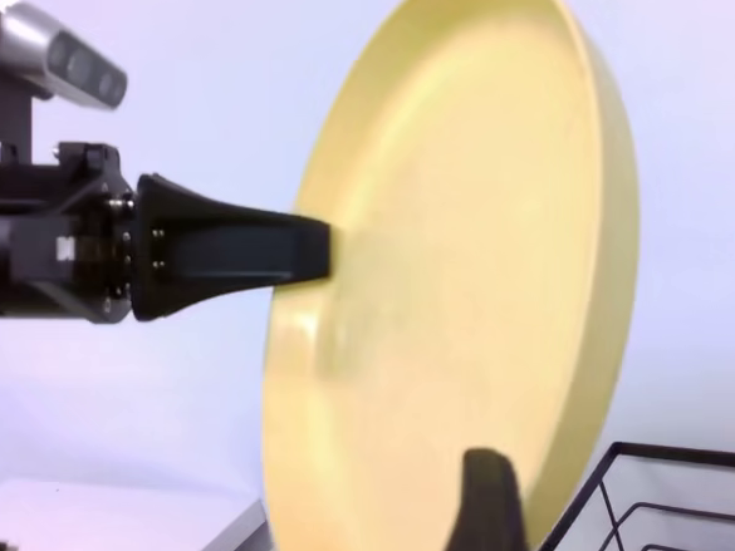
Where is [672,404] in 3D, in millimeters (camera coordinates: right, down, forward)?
(227, 96, 568)

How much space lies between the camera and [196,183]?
774 mm

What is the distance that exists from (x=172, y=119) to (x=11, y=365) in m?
0.663

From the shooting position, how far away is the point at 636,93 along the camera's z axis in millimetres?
498

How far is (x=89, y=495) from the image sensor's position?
112.7 centimetres

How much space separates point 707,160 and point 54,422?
105.5 centimetres

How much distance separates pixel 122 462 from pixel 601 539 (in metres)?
0.742

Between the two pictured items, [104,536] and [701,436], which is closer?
[701,436]

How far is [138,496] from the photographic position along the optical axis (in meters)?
1.080

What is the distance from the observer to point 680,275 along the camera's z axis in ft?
1.723

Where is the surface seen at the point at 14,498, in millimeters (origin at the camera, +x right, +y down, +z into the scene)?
(-549, 348, 1188)

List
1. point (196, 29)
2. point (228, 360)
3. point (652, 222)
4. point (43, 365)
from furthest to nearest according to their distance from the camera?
point (43, 365) → point (228, 360) → point (196, 29) → point (652, 222)

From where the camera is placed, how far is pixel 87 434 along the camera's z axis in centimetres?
116.2

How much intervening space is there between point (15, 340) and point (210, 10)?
725mm

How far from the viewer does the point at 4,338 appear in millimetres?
1202

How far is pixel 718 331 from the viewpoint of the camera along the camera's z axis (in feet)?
1.724

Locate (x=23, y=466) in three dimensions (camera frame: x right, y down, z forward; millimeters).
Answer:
(-592, 329, 1315)

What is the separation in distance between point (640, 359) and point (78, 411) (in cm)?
87.6

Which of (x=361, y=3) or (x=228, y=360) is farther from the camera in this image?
(x=228, y=360)

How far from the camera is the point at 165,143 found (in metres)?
0.779

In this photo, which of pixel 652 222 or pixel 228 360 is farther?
pixel 228 360

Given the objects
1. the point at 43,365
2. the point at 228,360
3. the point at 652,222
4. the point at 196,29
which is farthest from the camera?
the point at 43,365

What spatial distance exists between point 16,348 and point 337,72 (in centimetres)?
81.3
